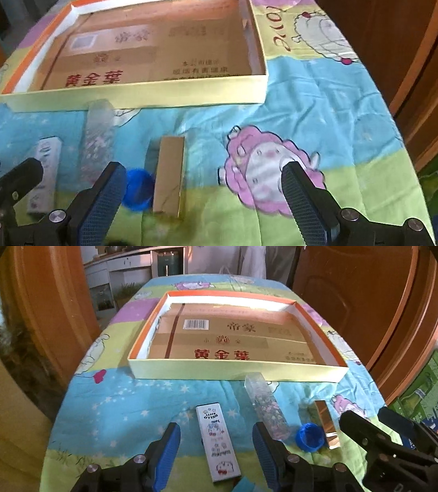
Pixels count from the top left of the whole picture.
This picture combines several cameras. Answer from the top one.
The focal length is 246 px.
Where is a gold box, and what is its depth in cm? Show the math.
Position in the image: (170, 175)
Edge pixels: (155, 175), (183, 177)
Apparent size = √((183 - 155)² + (177 - 175)²) = 28 px
Actual size ≈ 1.9 cm
Distance = focal length × actual size / apparent size = 246 × 1.9 / 28 = 16.7 cm
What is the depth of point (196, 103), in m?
0.214
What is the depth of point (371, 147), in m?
0.171
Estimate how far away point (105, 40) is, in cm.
30.0
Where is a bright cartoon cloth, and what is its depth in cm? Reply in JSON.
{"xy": [310, 114], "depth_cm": 20.0}
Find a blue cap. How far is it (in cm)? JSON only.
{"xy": [137, 188], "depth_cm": 16.6}
